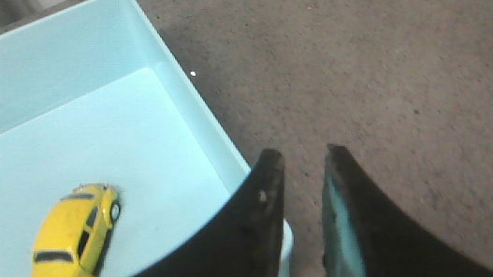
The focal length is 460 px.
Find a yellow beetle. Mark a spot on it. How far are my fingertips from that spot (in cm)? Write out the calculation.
Where the fingertips would meet: pixel (298, 203), depth ≈ 11.6 cm
Yellow beetle: pixel (69, 242), depth ≈ 32.6 cm
Ahead = object depth - fingertip depth = 32.6 - 11.6 = 21.0 cm
Right of the fingertips ≈ -16.1 cm
Down from the fingertips ≈ 8.6 cm
Total distance = sqrt(ahead^2 + right^2 + down^2) = sqrt(21.0^2 + (-16.1)^2 + 8.6^2) = 27.8 cm
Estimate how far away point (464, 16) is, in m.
0.539
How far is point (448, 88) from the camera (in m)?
0.466
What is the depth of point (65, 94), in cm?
46.3
